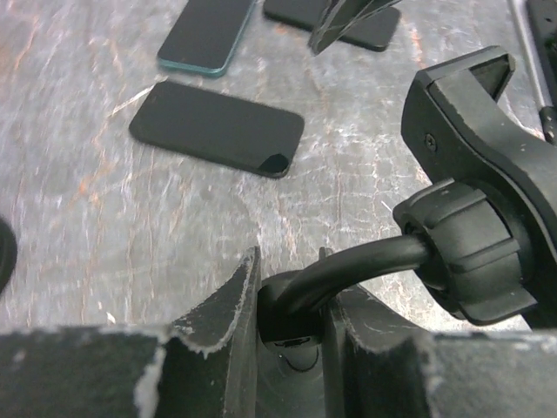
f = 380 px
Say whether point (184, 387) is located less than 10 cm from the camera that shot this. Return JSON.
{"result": true}
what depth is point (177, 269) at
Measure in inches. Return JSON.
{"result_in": 11.3}
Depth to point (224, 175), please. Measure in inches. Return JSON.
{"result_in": 12.7}
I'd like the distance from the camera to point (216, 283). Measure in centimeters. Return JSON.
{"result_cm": 28.0}
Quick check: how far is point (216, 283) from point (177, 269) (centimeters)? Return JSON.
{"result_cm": 3.2}
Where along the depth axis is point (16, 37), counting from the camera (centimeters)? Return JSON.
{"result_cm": 41.0}
